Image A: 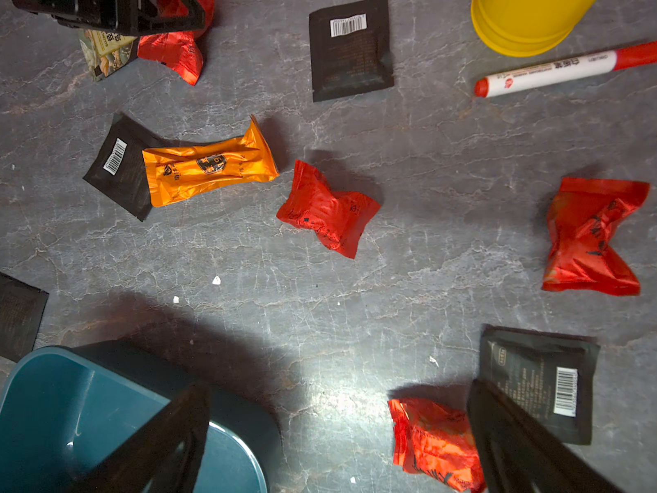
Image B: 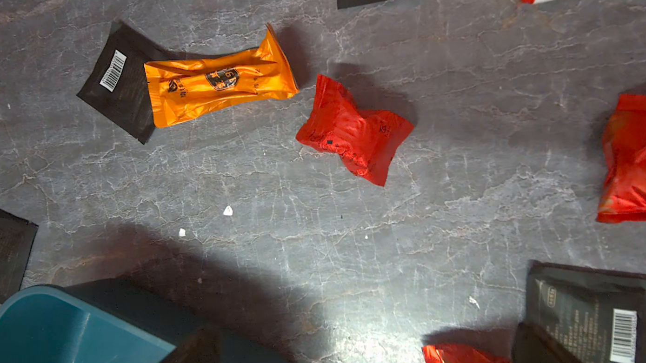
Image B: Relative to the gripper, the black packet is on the right.
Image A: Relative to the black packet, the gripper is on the left.
